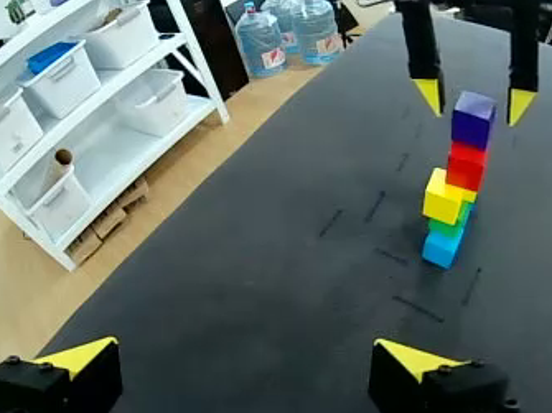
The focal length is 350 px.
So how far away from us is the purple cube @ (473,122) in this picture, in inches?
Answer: 8.7 inches
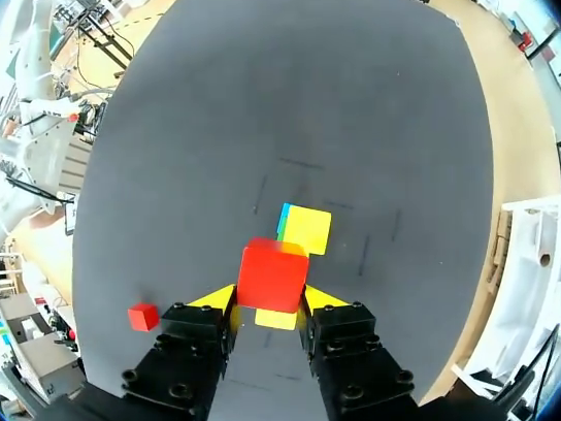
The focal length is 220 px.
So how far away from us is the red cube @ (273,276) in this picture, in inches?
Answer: 3.8 inches
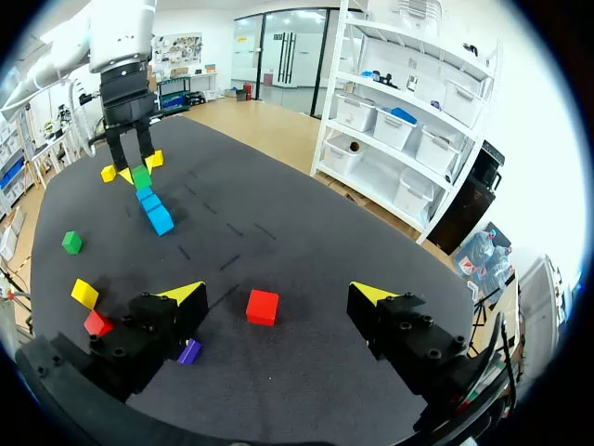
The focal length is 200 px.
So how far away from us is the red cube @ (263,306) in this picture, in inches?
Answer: 7.4 inches
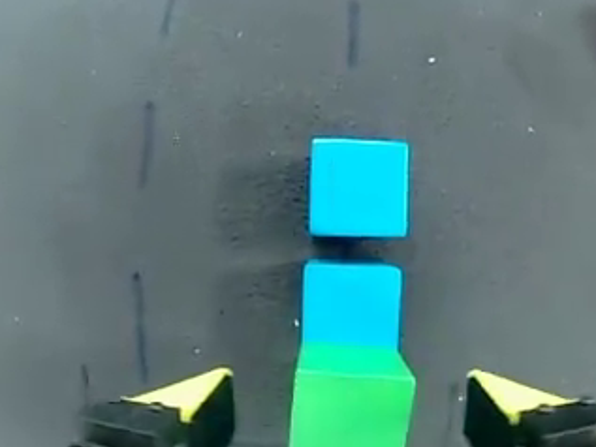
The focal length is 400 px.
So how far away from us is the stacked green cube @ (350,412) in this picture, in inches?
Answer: 3.5 inches
